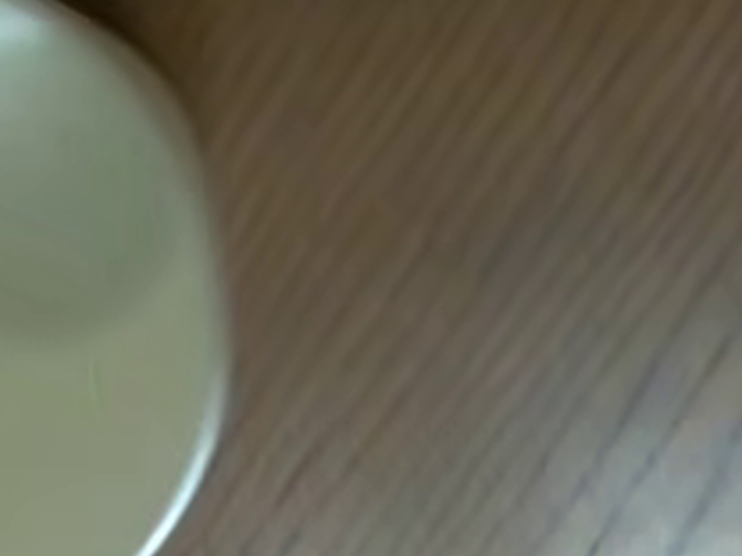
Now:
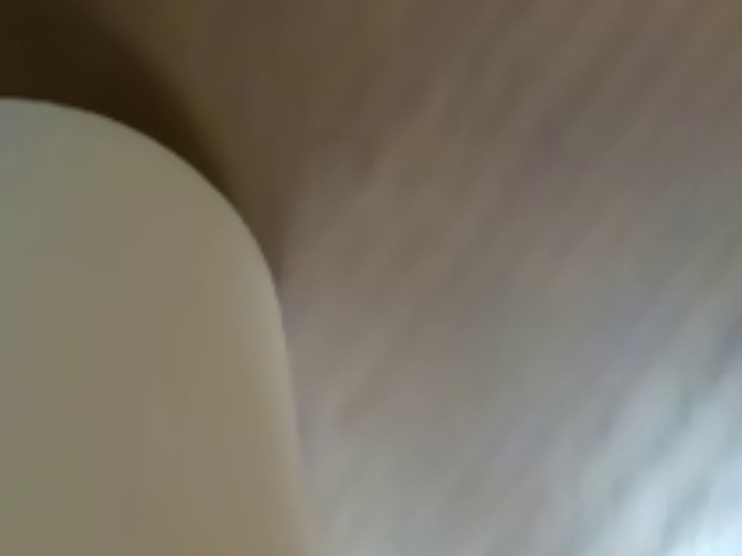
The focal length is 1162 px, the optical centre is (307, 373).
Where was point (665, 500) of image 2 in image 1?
[588, 525]
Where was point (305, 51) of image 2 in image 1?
[315, 212]
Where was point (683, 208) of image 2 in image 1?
[588, 312]
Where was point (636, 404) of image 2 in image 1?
[563, 454]
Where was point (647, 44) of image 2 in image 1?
[556, 200]
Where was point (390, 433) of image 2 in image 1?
[383, 482]
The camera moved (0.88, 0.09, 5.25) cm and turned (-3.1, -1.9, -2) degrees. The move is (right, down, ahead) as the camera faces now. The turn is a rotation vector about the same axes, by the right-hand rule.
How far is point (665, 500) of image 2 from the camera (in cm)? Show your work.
In image 1: (588, 525)
Lens distortion: small
With the camera's turn undone = (588, 525) rotated by (3.1, 1.9, 2) degrees = (623, 473)
Shift in x = 623 - 665 = -42 px
Pixels from centre = 623 - 307 = 316 px
Depth = (focal length * move right - pixels from centre * move ahead) / shift = (1162 * 0.88 - 316 * 5.25) / (-42) = (1022.56 - 1659) / (-42) = -636.44 / (-42) = 15.2 cm
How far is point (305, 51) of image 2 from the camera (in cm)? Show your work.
In image 1: (315, 212)
Lens distortion: small
With the camera's turn undone = (315, 212) rotated by (3.1, 1.9, 2) degrees = (361, 148)
Shift in y = 148 - 51 = 97 px
Pixels from centre = 148 - 373 = -225 px
Depth = (focal length * move down - pixels from centre * move ahead) / shift = (1162 * 0.09 - (-225) * 5.25) / 97 = (104.58 - (-1181.25)) / 97 = 1285.83 / 97 = 13.3 cm
